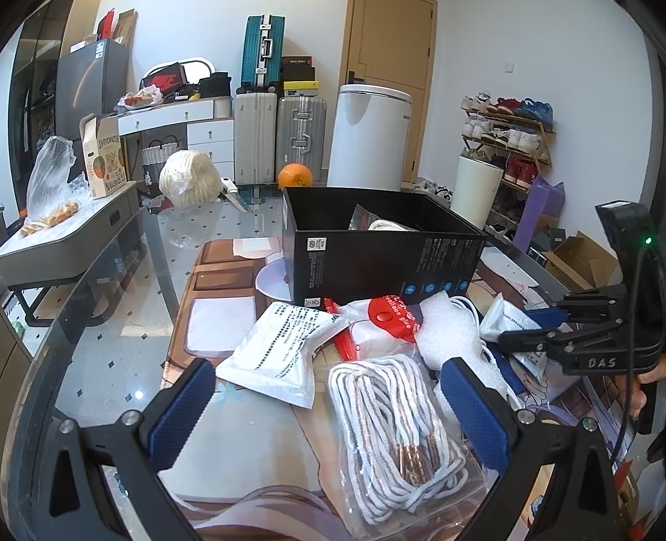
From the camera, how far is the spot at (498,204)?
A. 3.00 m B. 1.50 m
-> B
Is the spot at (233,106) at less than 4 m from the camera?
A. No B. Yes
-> B
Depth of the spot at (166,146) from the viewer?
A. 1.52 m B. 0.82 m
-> A
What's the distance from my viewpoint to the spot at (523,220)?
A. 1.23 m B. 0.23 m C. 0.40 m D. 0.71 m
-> A
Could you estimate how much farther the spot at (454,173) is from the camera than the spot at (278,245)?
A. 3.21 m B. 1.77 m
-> B
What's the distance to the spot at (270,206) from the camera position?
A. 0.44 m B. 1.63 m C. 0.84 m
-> A
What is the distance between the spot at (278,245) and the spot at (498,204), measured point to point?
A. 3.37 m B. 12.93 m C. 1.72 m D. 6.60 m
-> C
